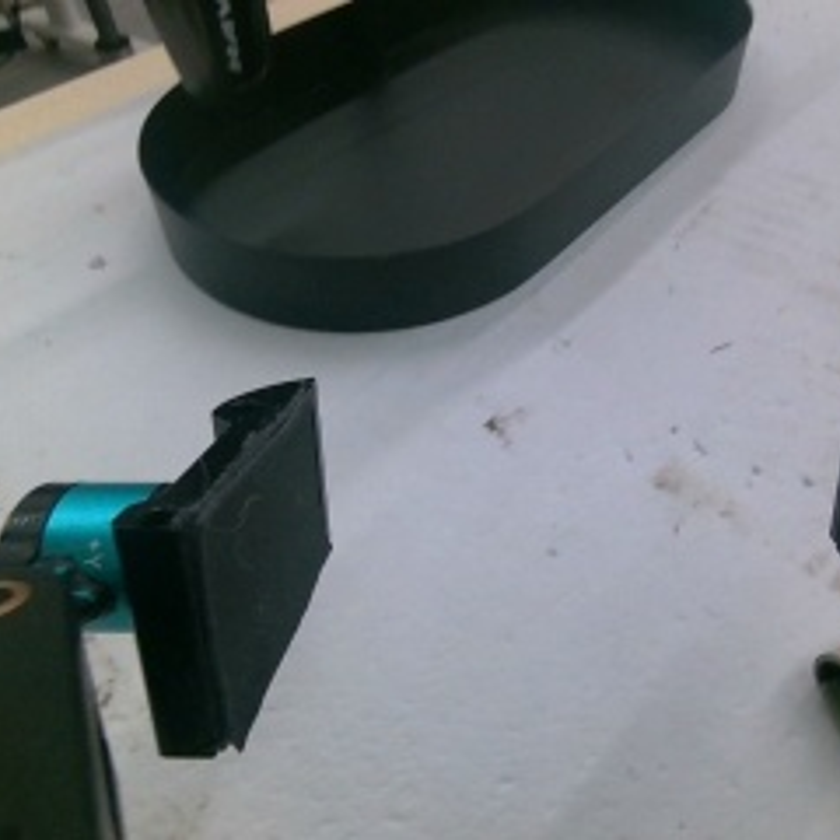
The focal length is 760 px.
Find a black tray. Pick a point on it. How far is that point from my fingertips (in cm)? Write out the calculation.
Where the fingertips would meet: pixel (579, 470), depth ≈ 11.4 cm
Black tray: pixel (467, 120), depth ≈ 33.2 cm
Forward = object depth - fingertip depth = 33.2 - 11.4 = 21.8 cm
Right of the fingertips ≈ -3.0 cm
Down from the fingertips ≈ -13.9 cm
Total distance = √(forward² + right² + down²) = √(21.8² + (-3.0)² + (-13.9)²) = 26.0 cm
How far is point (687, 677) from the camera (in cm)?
17.3
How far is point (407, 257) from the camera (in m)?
0.224
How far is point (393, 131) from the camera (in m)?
0.324
